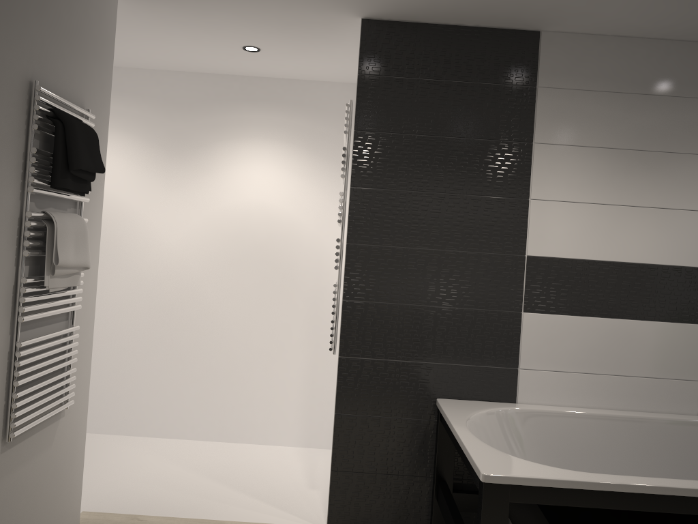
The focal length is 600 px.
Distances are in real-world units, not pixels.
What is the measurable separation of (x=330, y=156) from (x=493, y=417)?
212 centimetres

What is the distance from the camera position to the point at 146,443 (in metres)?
4.02

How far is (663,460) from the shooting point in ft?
9.42

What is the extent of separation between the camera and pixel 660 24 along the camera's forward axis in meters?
2.84

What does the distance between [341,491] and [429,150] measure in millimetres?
1736

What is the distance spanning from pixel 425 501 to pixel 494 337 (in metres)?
0.88

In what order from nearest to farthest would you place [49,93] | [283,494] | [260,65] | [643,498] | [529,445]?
[643,498] → [49,93] → [529,445] → [283,494] → [260,65]

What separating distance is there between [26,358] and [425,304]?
1.74 m

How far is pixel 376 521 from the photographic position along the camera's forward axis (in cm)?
297

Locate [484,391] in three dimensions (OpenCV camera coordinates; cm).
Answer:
(67, 74, 298)

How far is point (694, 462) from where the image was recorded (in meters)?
2.87

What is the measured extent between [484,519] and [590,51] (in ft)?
7.38

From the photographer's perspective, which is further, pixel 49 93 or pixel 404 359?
pixel 404 359

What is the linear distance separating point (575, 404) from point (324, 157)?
2.24m

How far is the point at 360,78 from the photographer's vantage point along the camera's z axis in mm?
2996

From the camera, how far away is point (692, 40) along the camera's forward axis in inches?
118

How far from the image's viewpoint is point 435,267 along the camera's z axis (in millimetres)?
2987

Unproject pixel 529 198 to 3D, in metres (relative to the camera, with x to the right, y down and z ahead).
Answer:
(0.89, -0.22, 2.99)

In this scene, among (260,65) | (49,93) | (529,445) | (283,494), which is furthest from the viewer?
(260,65)

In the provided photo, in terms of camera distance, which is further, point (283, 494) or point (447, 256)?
point (283, 494)

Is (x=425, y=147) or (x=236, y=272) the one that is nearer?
(x=425, y=147)

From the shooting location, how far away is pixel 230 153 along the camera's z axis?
418 centimetres

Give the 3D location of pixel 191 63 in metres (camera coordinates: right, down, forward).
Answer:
(-1.04, -1.18, 4.00)
